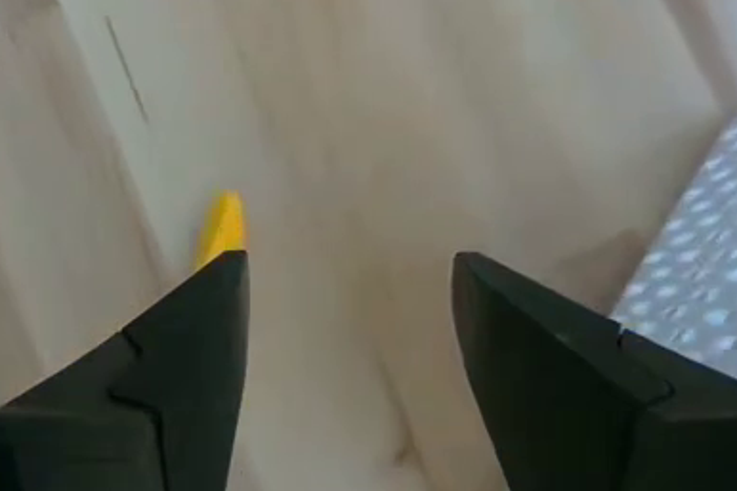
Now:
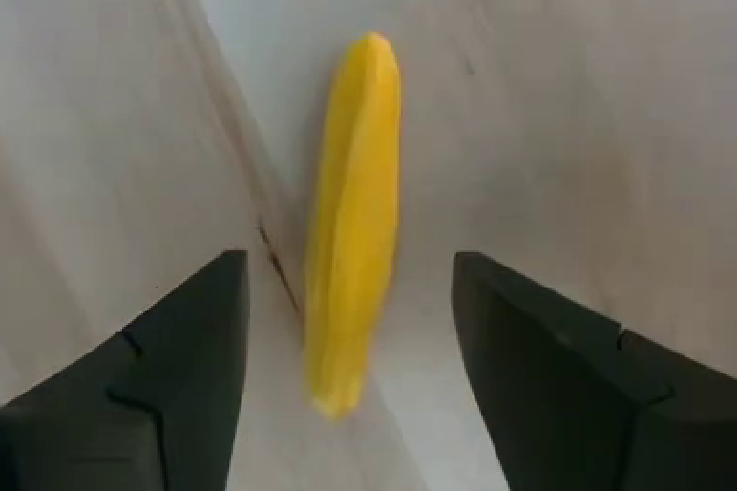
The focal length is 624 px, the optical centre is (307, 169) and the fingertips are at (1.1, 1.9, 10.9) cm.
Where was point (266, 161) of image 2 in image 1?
[162, 265]
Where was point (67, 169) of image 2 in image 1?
[38, 265]
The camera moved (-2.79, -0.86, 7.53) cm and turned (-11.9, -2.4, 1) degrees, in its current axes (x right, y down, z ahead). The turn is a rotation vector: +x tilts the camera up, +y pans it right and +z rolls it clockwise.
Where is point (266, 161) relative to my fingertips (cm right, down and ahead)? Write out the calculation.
Same point in image 1: (162, 265)
Lens distortion: small
Without the rotation = (162, 265) rotated by (11.9, 2.4, -1) degrees = (191, 137)
Parallax in x = 191 - 266 = -75 px
Pixels from centre = 191 - 307 = -116 px
Depth = (focal length * move right - pixels from centre * move ahead) / parallax = (624 * (-2.79) - (-116) * 7.53) / (-75) = (-1740.96 - (-873.48)) / (-75) = -867.48 / (-75) = 11.6 cm
Right of the camera = (x - centre x) * depth / focal length = (266 - 307) * 11.6 / 624 = -0.8 cm
Down from the camera = (y - centre y) * depth / focal length = (161 - 169) * 11.6 / 624 = -0.1 cm
From the fingertips = (right, down, depth) - fingertips = (-0.8, -0.1, 11.6) - (1.1, 1.9, 10.9) = (-1.9, -2.0, 0.7) cm
Between the fingers? maybe
